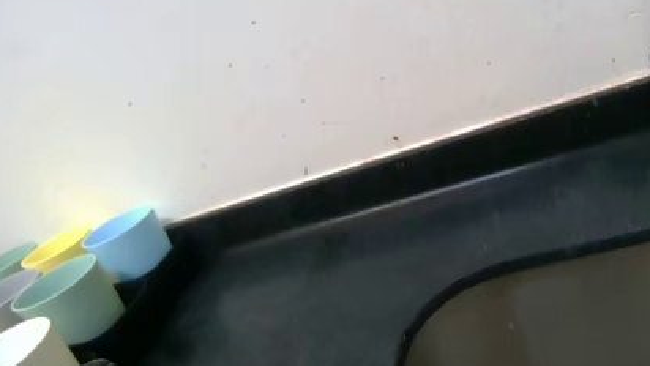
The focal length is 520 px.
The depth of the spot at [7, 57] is 55.8cm.
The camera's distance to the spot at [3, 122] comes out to 59.2cm.
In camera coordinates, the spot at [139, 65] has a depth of 52.7cm.
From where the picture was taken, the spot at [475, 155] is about 46.9cm away.
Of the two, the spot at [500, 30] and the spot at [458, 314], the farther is the spot at [500, 30].
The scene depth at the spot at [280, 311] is 42.6cm.
